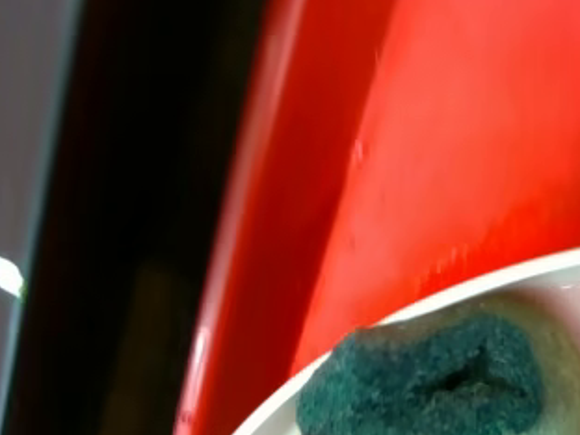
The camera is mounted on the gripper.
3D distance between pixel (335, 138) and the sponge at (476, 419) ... 4.7 cm
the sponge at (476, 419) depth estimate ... 7.9 cm
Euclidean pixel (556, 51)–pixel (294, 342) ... 6.1 cm
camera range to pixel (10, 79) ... 11.0 cm
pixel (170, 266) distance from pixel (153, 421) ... 3.2 cm
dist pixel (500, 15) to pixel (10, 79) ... 8.2 cm
